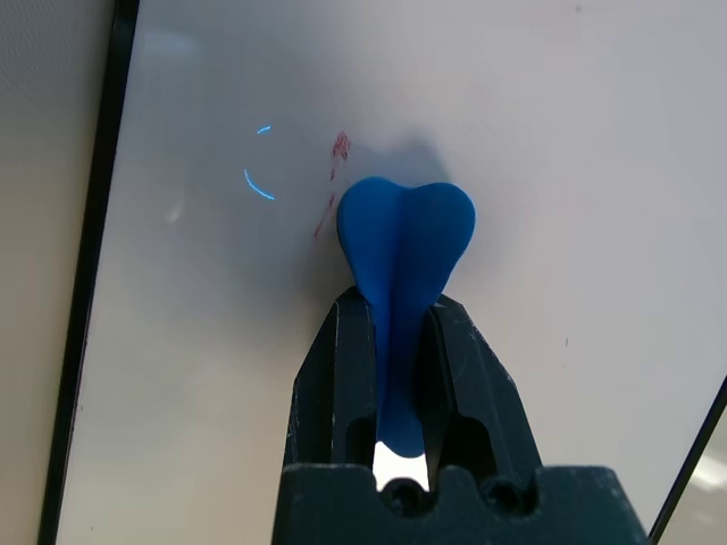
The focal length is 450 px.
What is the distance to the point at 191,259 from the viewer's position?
0.135m

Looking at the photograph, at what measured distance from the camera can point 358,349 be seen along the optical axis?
0.096 meters

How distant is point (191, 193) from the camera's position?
0.130m

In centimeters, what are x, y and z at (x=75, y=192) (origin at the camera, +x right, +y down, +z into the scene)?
(-8.1, -2.3, 12.8)

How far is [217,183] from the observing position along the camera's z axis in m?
0.130

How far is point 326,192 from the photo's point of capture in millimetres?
136

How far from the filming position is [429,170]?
0.446 ft

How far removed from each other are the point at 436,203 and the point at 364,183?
0.019 m

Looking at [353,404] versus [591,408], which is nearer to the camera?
[353,404]

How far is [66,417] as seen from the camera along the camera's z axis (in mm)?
148

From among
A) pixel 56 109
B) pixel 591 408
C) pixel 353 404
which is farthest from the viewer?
pixel 591 408

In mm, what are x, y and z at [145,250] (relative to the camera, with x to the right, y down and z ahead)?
(-63, -6, 133)

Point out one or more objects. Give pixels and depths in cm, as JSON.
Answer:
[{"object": "small bright blue eraser", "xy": [406, 244], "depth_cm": 11.5}]

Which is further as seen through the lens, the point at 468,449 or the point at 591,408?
the point at 591,408

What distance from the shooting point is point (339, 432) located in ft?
0.249

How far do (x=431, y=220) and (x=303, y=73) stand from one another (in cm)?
5.6
